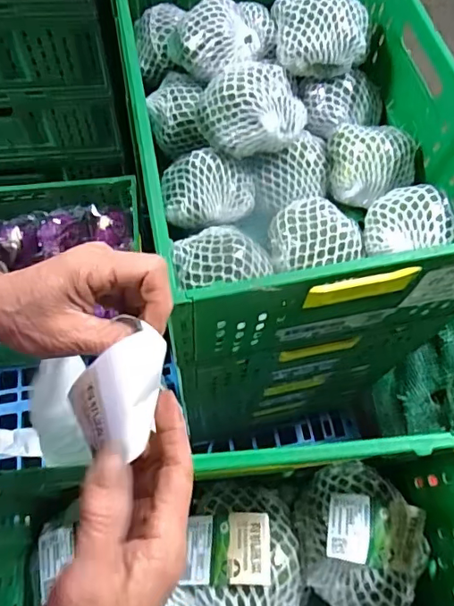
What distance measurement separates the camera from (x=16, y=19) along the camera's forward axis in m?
0.89

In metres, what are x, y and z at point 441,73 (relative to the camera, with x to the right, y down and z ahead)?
(0.267, -0.292, 0.608)

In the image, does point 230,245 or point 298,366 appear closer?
point 230,245

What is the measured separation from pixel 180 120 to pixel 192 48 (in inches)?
3.79

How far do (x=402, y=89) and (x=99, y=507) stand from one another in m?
0.71

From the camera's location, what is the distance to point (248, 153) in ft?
2.10

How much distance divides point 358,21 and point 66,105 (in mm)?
709

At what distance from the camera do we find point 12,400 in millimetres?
1280

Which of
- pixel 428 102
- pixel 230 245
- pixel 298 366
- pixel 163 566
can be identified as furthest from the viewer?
pixel 298 366

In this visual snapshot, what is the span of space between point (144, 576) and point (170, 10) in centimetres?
78.8

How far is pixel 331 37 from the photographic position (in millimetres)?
662

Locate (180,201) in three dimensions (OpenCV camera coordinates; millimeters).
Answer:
(-60, -137, 637)

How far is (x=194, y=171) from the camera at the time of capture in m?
0.64

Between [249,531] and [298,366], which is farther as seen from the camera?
[298,366]

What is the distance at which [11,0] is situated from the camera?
2.798 ft

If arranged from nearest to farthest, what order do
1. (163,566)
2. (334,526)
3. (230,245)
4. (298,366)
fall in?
(163,566)
(334,526)
(230,245)
(298,366)

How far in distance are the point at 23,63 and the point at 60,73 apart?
0.07m

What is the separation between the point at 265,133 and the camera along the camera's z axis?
0.61 meters

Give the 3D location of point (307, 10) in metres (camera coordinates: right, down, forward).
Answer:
(0.112, -0.415, 0.666)

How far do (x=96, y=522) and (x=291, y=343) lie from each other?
17.89 inches

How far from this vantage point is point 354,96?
72.3 centimetres

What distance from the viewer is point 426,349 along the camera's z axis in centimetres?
108.3
